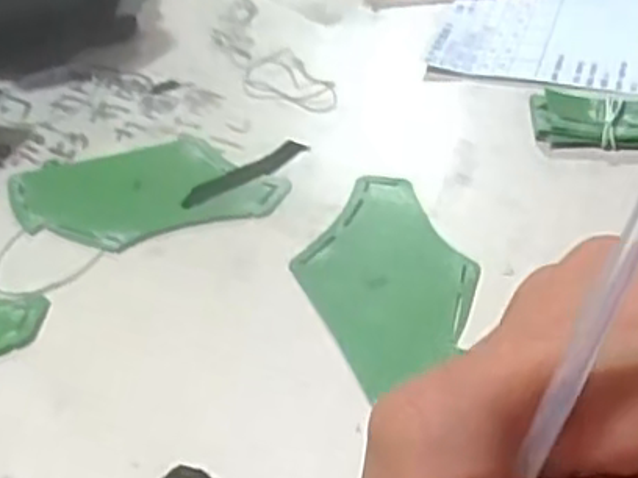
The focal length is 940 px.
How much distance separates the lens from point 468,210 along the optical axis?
1.356 feet

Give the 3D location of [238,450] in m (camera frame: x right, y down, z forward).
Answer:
(-0.029, 0.076, 0.342)

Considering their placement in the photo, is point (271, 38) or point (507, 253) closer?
point (507, 253)

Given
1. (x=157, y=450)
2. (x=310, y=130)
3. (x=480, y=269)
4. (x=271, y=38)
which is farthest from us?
(x=271, y=38)

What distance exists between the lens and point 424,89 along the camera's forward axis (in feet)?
1.59

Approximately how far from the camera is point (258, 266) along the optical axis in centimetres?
41.0

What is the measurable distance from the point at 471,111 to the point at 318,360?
162 mm

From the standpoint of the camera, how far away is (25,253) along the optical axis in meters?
0.43

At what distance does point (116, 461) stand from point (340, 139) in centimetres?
19.5

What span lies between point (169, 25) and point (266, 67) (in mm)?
84

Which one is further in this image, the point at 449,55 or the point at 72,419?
the point at 449,55

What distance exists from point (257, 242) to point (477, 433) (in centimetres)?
29.1

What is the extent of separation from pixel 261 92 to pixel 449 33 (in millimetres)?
107

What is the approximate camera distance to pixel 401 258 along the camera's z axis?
39.4 centimetres

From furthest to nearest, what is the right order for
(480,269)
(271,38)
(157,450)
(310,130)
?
(271,38) > (310,130) > (480,269) > (157,450)

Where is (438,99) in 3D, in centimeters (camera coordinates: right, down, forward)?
(6.0, -7.0, 47.3)

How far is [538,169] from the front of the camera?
426mm

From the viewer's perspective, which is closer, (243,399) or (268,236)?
(243,399)

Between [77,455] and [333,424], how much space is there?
0.10 meters

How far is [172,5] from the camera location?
0.58 meters

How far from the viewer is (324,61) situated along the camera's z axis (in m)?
0.51

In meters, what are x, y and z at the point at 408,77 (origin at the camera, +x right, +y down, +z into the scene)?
(0.047, -0.085, 0.491)

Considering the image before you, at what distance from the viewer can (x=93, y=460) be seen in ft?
1.15
